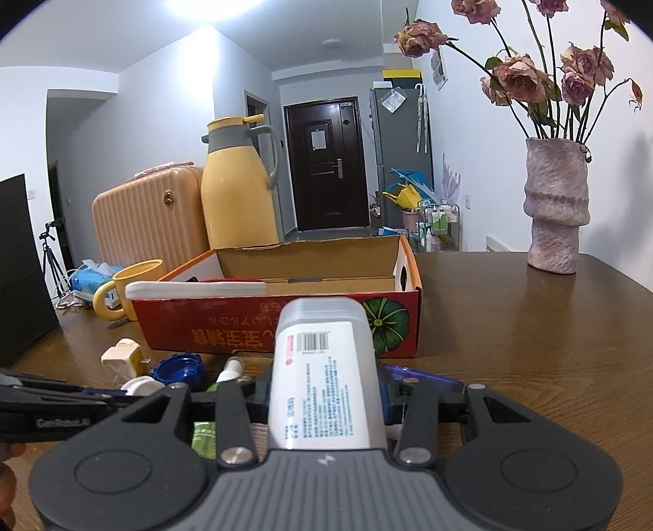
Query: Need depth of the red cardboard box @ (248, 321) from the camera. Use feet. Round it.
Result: 1
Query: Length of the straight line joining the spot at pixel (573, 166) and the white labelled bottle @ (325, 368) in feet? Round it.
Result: 2
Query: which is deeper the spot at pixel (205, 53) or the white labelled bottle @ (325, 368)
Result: spot at pixel (205, 53)
